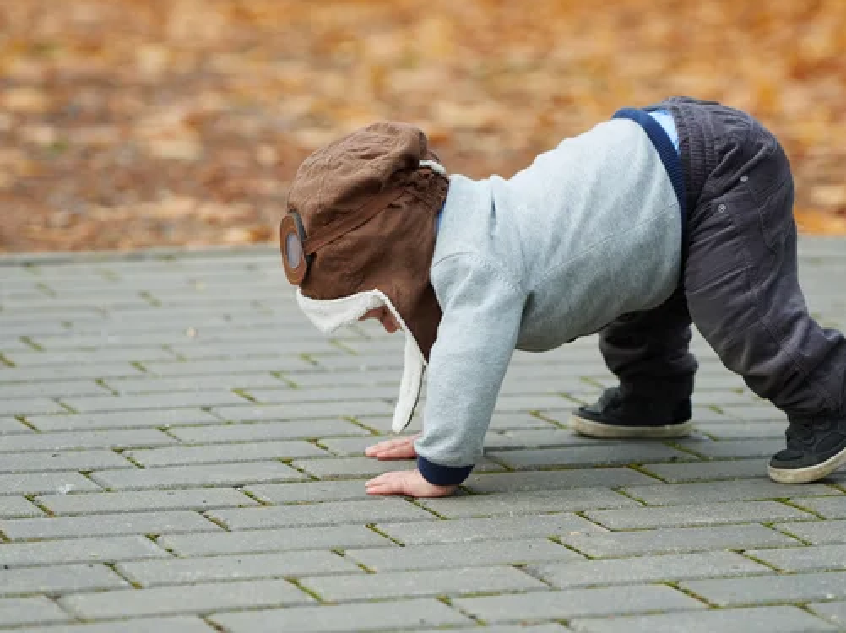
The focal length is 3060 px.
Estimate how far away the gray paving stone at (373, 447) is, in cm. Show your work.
Opposite edges: (317, 441), (415, 438)
Real size ≈ 23.5 cm
Size in pixels = √((415 − 317)² + (441 − 438)²) = 98 px
Distance = focal length × real size / size in pixels = 3060 × 23.5 / 98 = 733.8 cm
